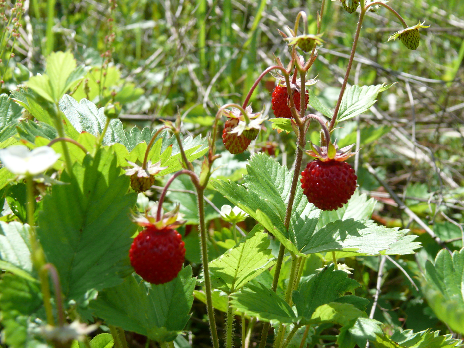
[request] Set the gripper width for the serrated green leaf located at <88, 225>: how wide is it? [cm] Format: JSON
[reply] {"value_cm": 2.3}
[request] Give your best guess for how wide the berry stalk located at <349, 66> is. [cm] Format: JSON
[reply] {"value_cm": 0.1}
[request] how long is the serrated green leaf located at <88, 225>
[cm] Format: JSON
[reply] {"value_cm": 3.5}
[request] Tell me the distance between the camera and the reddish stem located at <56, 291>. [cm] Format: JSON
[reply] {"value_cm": 11.0}
